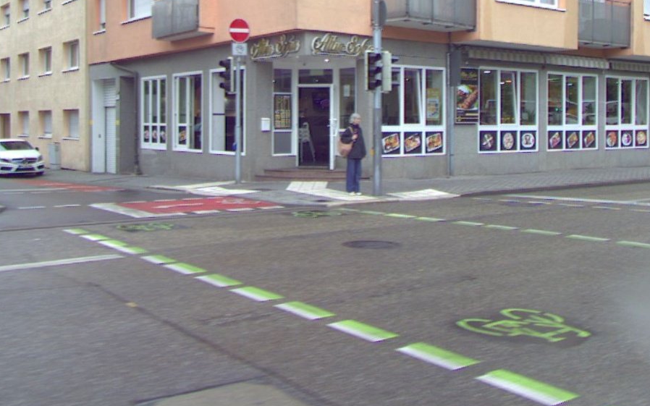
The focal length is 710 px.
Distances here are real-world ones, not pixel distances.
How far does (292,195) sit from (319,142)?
7.53 m

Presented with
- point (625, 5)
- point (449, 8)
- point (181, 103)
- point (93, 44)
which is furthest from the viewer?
point (93, 44)

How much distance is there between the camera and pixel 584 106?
82.3ft

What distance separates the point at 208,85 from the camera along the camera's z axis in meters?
20.1

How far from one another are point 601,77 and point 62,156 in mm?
22180

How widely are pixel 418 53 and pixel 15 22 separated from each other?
23.1 metres

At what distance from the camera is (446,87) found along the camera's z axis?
19994 mm

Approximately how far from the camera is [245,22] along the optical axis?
58.1 ft

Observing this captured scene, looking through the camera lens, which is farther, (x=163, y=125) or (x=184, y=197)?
(x=163, y=125)

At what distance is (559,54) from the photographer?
22988 mm

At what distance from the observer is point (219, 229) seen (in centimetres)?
1001

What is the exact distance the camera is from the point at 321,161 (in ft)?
62.3

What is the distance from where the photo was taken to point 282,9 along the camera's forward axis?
54.1 feet

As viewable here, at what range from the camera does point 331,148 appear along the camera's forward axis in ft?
63.4

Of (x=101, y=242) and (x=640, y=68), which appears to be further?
(x=640, y=68)

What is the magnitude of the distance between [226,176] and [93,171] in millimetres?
6814

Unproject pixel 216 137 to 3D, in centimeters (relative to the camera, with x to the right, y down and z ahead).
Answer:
(-318, -180, 2048)

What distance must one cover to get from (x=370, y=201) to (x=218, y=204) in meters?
3.21

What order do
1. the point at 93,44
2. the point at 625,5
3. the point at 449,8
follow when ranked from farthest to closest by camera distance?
the point at 93,44 → the point at 625,5 → the point at 449,8

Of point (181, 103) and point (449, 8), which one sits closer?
point (449, 8)

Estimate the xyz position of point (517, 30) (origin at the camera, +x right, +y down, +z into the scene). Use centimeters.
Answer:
(533, -463, 2021)

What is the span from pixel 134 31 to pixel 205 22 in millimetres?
4835

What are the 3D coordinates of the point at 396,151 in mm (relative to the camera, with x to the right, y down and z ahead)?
(1843, -1313, 19069)
